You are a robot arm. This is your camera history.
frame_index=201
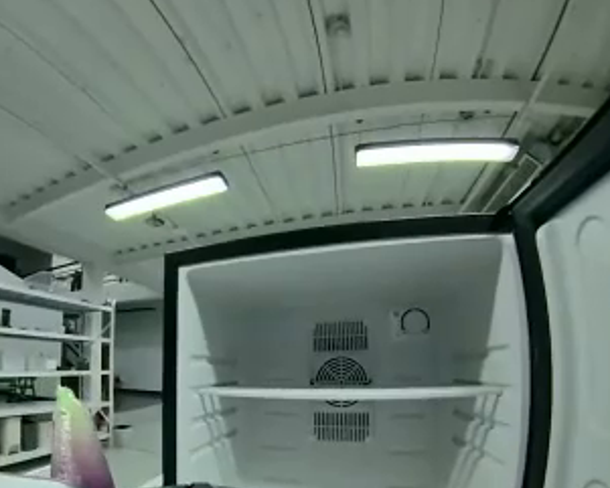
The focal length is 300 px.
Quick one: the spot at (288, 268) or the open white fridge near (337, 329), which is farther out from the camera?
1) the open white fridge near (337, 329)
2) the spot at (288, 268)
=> 1
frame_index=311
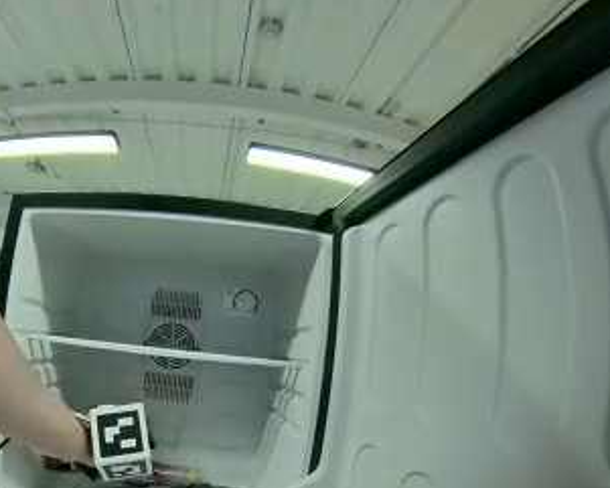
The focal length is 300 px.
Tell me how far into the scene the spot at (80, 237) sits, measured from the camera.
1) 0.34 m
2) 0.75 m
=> 1
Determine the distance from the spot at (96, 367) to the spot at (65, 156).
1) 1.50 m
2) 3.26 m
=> 2
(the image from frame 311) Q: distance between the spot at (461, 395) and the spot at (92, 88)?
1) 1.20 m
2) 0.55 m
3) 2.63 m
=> 3
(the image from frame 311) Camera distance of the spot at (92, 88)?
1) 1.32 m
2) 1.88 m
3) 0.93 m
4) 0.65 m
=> 2
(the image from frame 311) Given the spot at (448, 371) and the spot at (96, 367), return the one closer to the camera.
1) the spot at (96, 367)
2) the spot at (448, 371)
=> 2
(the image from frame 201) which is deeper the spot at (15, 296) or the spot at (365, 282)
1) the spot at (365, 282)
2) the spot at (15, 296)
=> 2
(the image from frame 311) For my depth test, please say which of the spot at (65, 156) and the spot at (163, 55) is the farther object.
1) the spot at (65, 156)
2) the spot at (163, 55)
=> 1
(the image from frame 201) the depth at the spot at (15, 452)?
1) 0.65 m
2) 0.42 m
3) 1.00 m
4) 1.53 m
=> 4
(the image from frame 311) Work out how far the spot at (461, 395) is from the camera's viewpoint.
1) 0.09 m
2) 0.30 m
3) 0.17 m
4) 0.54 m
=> 3
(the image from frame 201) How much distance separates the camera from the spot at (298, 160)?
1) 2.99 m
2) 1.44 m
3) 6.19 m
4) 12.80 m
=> 1
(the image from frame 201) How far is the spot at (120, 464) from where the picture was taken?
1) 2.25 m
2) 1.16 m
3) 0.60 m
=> 1
